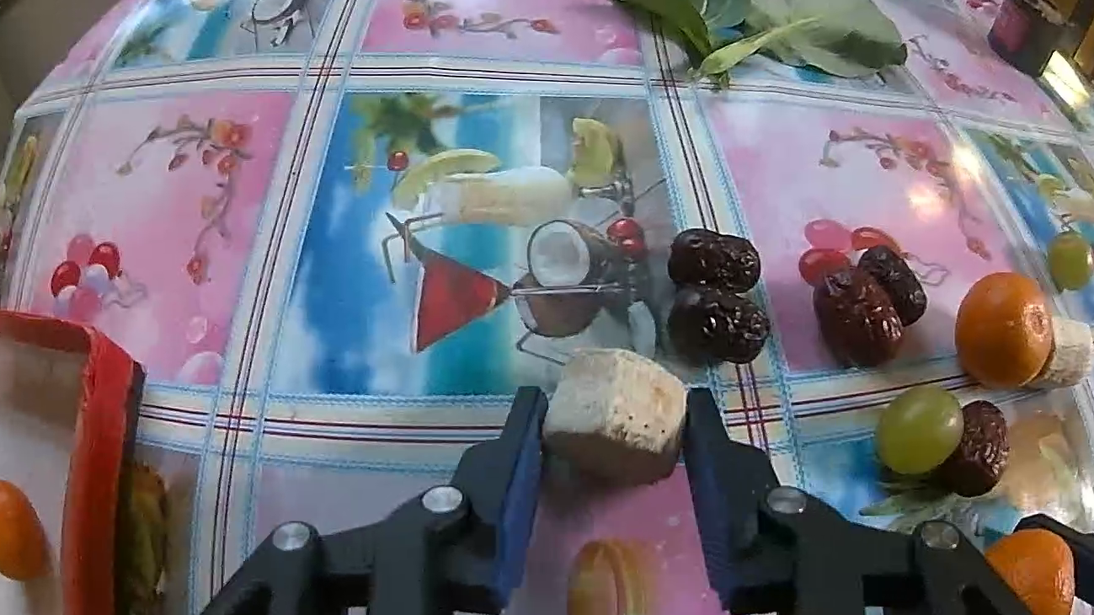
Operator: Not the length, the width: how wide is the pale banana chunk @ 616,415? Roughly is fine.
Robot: The pale banana chunk @ 616,415: about 3 cm.
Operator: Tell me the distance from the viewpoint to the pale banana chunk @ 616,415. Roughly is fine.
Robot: Close to 10 cm.
